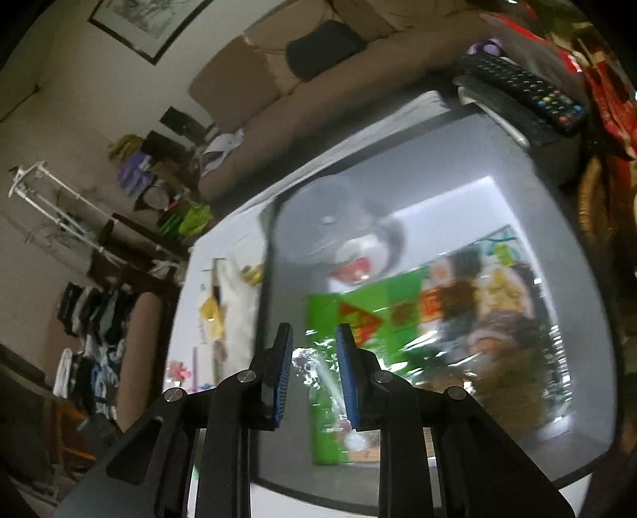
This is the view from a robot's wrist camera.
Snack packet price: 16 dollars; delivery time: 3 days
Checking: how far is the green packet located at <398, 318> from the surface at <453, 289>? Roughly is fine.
Around 0.07 m
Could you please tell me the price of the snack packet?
16 dollars
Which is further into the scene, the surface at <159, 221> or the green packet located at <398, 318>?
The surface at <159, 221>
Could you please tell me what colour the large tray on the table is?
Grey
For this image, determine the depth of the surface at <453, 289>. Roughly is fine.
Around 0.23 m
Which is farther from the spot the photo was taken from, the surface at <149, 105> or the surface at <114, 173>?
The surface at <114, 173>
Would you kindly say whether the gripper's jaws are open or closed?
Open
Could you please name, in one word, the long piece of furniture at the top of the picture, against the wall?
Sofa
